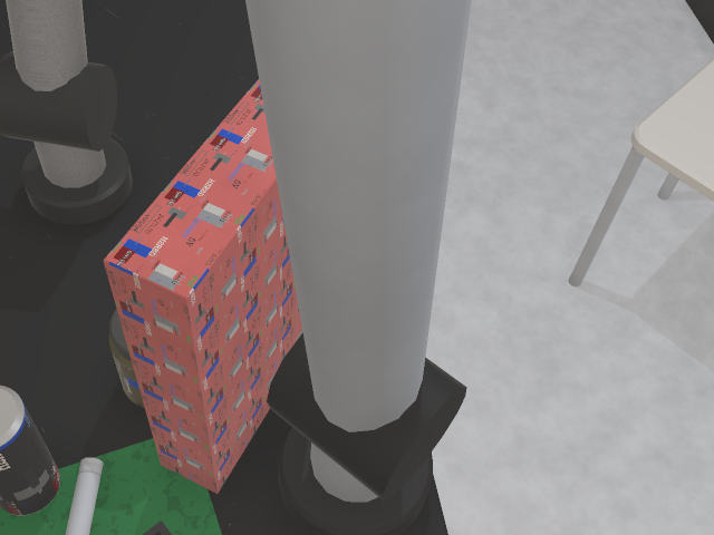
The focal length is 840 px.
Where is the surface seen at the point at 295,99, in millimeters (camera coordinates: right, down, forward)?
(-21, -57, 289)

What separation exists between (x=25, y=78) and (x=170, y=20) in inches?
13.90

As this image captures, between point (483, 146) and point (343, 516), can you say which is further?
point (483, 146)

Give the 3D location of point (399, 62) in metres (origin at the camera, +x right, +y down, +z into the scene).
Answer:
(0.014, -0.065, 0.267)

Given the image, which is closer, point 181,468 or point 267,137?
point 267,137

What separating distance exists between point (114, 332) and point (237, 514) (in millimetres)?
184

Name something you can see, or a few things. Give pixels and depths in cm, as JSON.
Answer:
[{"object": "box", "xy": [210, 299], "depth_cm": 51.3}]

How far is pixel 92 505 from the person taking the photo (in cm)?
69.0

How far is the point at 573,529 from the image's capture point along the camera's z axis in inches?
61.51

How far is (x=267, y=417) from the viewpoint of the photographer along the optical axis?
76.4cm

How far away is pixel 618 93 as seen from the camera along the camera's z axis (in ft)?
7.521

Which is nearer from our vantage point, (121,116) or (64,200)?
(64,200)

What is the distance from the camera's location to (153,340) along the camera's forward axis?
541 millimetres

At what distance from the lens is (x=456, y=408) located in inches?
24.75

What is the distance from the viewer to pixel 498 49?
7.753 feet

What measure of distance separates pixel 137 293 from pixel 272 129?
8.40 inches

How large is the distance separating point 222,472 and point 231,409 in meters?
0.080

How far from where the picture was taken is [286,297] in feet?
2.189
